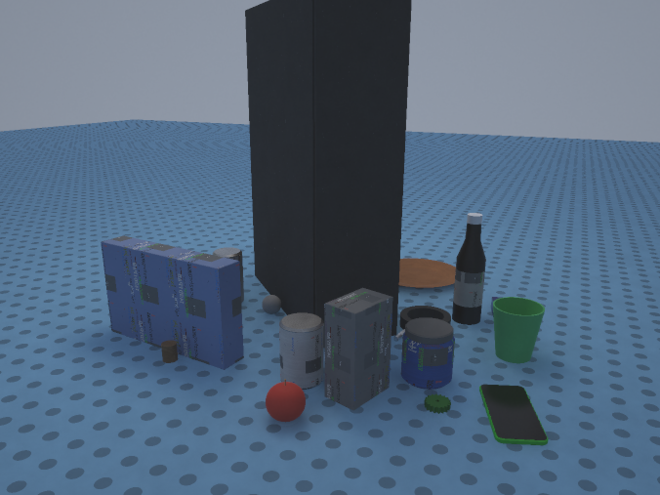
Prompt: How long would a straight line from the box seen at (175, 299) to the point at (496, 236) be (m)? Roughly is fine. Number only.
Response: 1.18

Prompt: Would the cylinder seen at (169, 351) be more than 1.8 m from the camera in this shot? (Y/N)
Response: N

Prompt: I want to know how far the box seen at (175, 299) is from the camera. Report lengths in m. Roughly is fine. Number only.
Response: 1.03

Prompt: Which is farther away in this picture, the point at (625, 259) or the point at (256, 441)?
Response: point at (625, 259)

Prompt: Length of the straight line joining the cylinder seen at (169, 351) and the jar seen at (428, 352) (m)? Roughly is fine. Number only.
Response: 0.46

